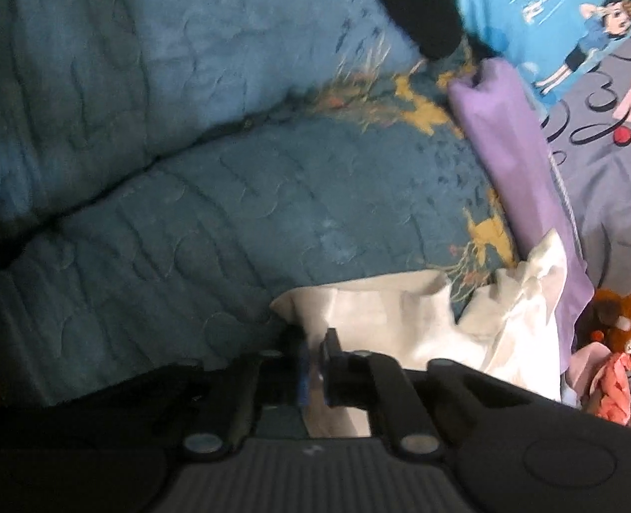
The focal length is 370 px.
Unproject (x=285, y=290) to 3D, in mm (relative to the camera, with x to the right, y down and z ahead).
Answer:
(-14, 16, 169)

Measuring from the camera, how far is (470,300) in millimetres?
260

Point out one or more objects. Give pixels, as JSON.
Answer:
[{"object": "white shirt", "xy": [377, 317]}]

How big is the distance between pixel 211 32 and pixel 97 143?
0.084m

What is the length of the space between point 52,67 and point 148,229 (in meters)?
0.088

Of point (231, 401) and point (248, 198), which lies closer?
point (231, 401)

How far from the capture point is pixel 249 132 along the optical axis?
207mm

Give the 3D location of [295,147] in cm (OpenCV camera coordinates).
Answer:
(-1.2, -6.3, 20.9)

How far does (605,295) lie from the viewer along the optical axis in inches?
21.41

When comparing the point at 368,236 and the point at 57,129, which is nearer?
the point at 57,129

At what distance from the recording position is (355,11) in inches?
9.41

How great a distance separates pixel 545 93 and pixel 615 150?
0.206 m

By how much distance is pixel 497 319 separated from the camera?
0.244m

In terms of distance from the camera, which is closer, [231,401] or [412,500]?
[412,500]

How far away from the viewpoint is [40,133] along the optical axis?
12.1 cm

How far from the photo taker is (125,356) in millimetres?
125

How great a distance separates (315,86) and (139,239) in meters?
0.170

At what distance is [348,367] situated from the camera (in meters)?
0.105
